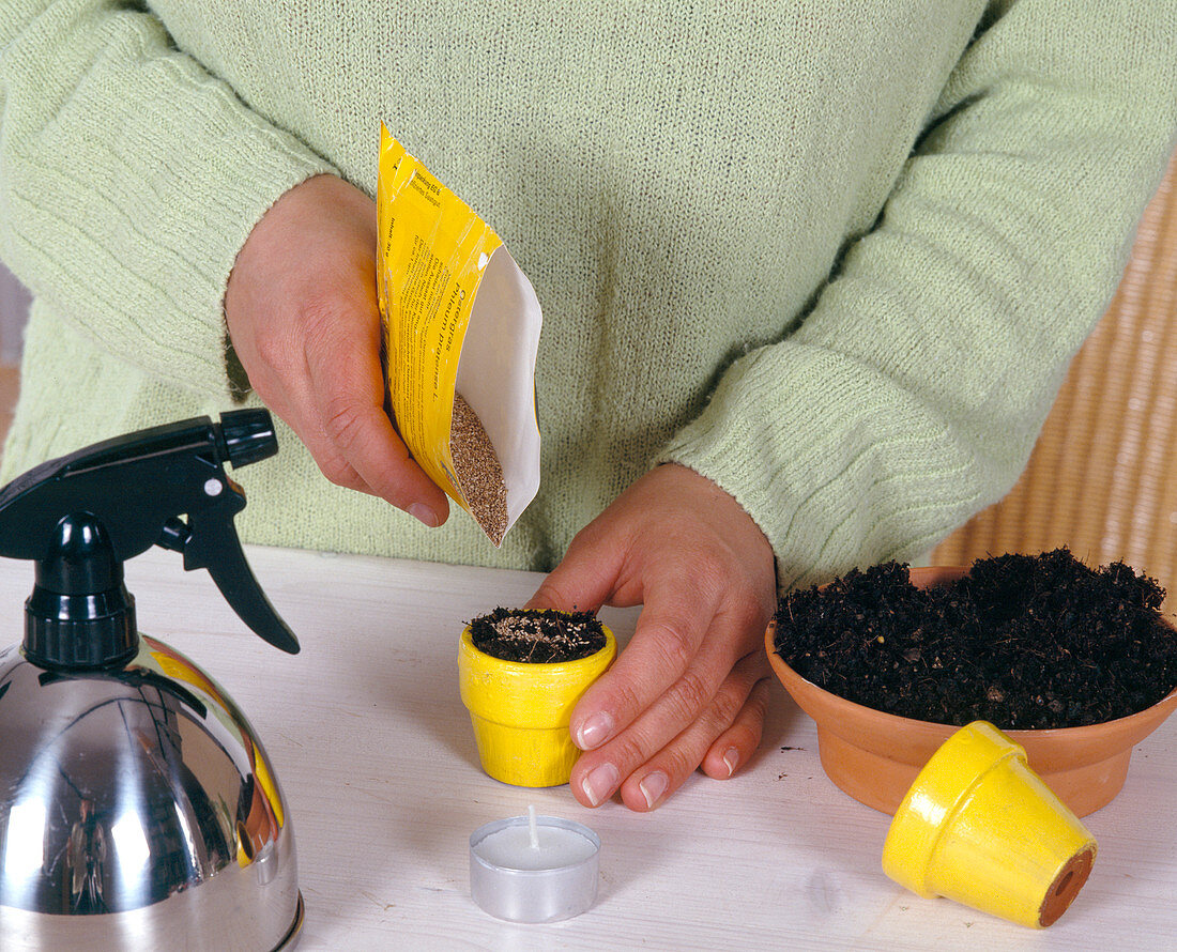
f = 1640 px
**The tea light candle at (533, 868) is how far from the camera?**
18.8 in

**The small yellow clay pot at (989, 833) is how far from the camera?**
18.3 in

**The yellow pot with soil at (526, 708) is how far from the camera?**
20.7 in

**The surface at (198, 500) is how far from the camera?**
17.3 in

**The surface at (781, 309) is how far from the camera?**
29.4 in

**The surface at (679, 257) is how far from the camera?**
27.9 in

